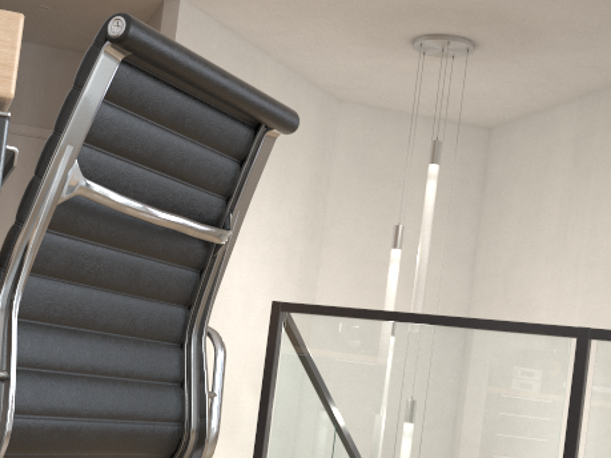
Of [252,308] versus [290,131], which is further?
[252,308]

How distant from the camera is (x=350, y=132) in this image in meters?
8.88

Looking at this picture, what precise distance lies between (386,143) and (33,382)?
7.63 metres

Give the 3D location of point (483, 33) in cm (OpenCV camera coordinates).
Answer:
(100, -110, 699)

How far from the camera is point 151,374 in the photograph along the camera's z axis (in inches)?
66.5

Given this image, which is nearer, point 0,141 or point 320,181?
point 0,141

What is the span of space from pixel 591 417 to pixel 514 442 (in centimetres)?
36

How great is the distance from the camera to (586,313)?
299 inches

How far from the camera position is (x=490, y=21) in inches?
266

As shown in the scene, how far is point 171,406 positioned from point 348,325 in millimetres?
4184

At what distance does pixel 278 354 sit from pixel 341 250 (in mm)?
2799

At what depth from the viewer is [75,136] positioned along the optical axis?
4.59 ft

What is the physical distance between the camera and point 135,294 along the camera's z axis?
5.39ft

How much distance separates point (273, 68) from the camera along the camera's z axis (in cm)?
792

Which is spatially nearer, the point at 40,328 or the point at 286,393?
the point at 40,328

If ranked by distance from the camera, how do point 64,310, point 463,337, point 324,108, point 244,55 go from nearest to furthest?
point 64,310
point 463,337
point 244,55
point 324,108

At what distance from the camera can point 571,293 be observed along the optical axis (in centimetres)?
779

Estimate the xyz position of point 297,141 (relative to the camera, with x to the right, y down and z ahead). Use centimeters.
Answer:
(-6, -60, 829)

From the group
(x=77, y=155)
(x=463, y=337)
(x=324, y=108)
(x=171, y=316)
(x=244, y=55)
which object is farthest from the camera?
(x=324, y=108)

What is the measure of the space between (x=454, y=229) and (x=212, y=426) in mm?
7413

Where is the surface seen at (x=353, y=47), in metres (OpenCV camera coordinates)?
(0.29, -1.11, 7.49)

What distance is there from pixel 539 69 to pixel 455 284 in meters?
2.05

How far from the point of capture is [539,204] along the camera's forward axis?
836cm
